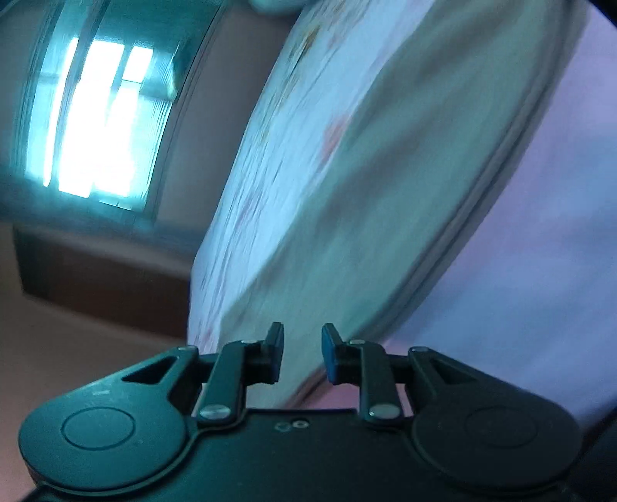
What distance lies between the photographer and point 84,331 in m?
2.115

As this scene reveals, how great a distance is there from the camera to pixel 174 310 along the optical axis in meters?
2.320

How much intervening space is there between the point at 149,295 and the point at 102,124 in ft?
4.692

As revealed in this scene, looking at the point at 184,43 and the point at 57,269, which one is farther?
the point at 57,269

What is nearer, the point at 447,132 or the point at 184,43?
the point at 447,132

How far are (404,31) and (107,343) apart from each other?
2.962 meters

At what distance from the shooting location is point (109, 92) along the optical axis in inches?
52.85

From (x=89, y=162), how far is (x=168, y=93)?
2.562 feet

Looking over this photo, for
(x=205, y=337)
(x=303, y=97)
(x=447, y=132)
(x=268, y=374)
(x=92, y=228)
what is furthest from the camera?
(x=92, y=228)

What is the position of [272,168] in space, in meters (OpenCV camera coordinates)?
(-0.056, -0.169, 0.491)

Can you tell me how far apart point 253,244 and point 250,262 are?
36 mm

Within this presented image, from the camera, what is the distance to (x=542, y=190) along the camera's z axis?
8.8 centimetres

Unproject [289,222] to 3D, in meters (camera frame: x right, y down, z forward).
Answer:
(-0.018, -0.050, 0.354)

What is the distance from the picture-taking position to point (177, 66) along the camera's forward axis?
1482 mm

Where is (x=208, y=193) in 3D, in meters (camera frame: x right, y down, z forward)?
(-0.637, -0.464, 1.796)

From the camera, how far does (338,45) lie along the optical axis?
34.8 centimetres

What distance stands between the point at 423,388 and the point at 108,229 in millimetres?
2100

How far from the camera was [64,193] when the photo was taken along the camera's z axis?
4.805ft

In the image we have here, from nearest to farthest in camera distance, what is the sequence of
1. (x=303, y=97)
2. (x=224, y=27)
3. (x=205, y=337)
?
(x=303, y=97), (x=205, y=337), (x=224, y=27)

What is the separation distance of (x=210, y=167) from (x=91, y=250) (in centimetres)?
119.3

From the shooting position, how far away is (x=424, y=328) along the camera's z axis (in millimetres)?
140

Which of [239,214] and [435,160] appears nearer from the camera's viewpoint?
[435,160]

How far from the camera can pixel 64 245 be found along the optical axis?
1.713 meters
